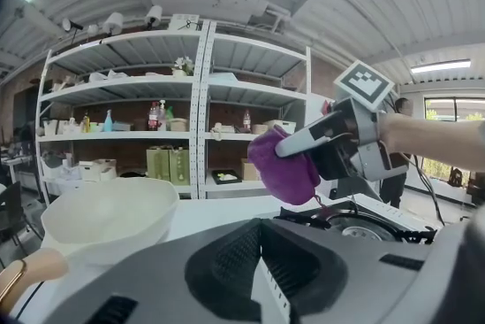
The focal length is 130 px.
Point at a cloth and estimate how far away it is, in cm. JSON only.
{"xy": [291, 178], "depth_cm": 20.1}
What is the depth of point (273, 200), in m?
0.481
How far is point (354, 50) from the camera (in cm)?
188.7
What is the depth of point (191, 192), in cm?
98.9
